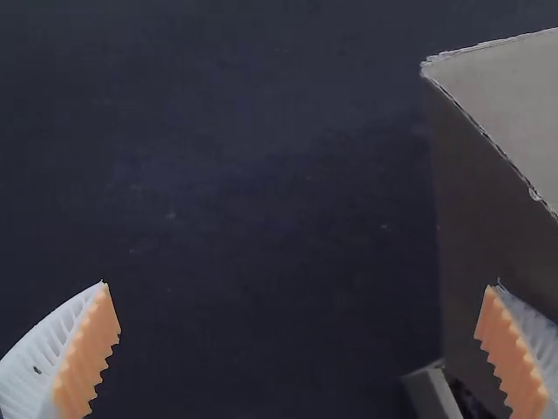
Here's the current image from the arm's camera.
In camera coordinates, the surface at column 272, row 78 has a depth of thirty-six centimetres.
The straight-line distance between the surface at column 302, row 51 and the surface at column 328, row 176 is twelve centimetres.
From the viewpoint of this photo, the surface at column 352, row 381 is twenty-seven centimetres away.
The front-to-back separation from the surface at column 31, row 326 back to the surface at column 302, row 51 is eight centimetres.
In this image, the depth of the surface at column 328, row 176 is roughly thirty-two centimetres.
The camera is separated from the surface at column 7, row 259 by thirty-one centimetres.
